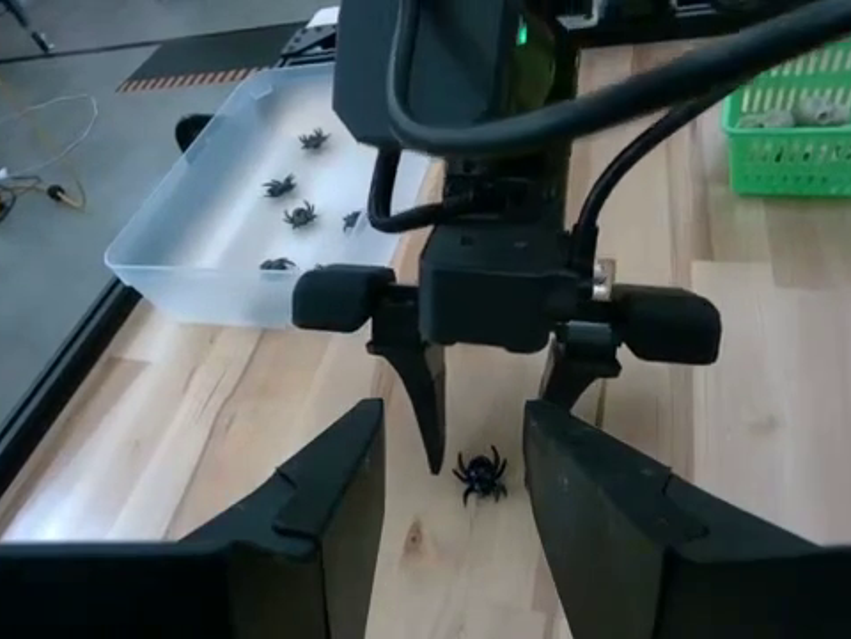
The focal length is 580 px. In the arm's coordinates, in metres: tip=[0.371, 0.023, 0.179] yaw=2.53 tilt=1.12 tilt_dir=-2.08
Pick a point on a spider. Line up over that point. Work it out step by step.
Spider: at (479, 474)
Where the gripper would land: below the image
Offset right in the image ≈ -0.011 m
Offset up in the image ≈ 0.086 m
Image right, in the arm's axes = (cos(yaw), sin(yaw)) = (cos(2.53), sin(2.53)) = (-0.819, 0.574)
Image up, in the arm's axes = (-sin(yaw), cos(yaw)) = (-0.574, -0.819)
Move = offset right × image right + offset up × image up = -0.011 × (-0.819, 0.574) + 0.086 × (-0.574, -0.819) = (-0.040, -0.077) m
New position = tip + move = (0.371, 0.023) + (-0.040, -0.077) = (0.331, -0.054) m
Length of the move = √((-0.040)² + (-0.077)²) = 0.087 m
Lined up before the move (within 0.02 m)? 0.087 ≥ 0.02, so no
